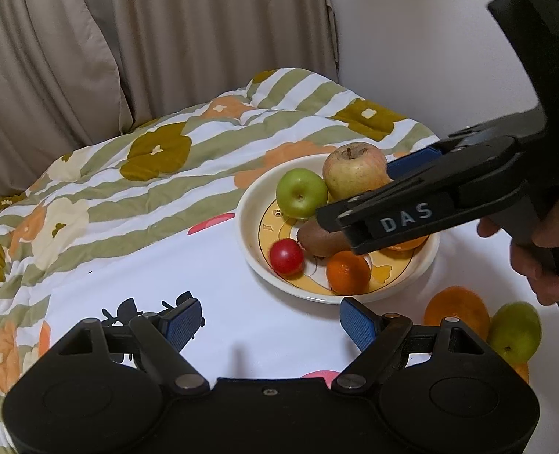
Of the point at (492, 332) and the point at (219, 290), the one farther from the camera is the point at (219, 290).
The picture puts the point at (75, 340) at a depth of 0.07 m.
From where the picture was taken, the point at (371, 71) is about 1.05 m away.
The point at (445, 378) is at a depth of 0.05 m.
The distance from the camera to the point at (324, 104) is 0.92 m.
